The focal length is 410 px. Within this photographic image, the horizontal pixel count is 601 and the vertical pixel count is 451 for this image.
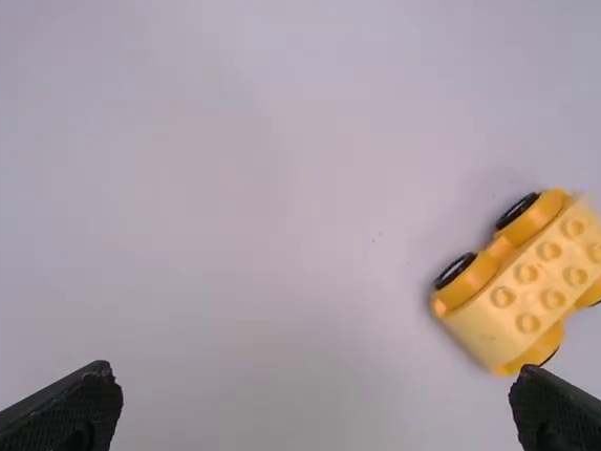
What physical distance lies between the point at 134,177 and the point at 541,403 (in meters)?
0.240

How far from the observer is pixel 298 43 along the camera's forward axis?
10.46 inches

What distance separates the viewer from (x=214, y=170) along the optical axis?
0.827 feet

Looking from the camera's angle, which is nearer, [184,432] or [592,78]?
[184,432]

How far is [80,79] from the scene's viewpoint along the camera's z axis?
0.273 m

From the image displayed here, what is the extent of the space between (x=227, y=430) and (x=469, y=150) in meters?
0.212

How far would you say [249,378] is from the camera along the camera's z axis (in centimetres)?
22.5

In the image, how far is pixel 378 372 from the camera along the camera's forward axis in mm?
221

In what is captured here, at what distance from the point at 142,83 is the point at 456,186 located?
8.18 inches

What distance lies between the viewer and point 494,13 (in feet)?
0.852

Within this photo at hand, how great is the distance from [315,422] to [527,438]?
0.494 ft

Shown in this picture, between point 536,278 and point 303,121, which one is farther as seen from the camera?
point 303,121

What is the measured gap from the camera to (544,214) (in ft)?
0.649

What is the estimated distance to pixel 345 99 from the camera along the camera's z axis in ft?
0.837

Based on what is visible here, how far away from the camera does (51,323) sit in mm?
240

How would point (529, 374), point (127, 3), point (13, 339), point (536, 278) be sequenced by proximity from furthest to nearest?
point (127, 3) > point (13, 339) > point (536, 278) > point (529, 374)

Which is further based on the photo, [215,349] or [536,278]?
[215,349]

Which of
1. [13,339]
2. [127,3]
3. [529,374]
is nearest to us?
[529,374]

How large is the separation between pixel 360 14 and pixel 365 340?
8.07 inches

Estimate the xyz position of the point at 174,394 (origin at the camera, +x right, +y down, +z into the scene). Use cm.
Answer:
(-7.0, 9.4, 22.6)

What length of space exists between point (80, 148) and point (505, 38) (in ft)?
0.908

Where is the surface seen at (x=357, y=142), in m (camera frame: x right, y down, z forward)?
(0.034, -0.050, 0.249)

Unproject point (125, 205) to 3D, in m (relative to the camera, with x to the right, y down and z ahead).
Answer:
(-0.106, -0.012, 0.252)
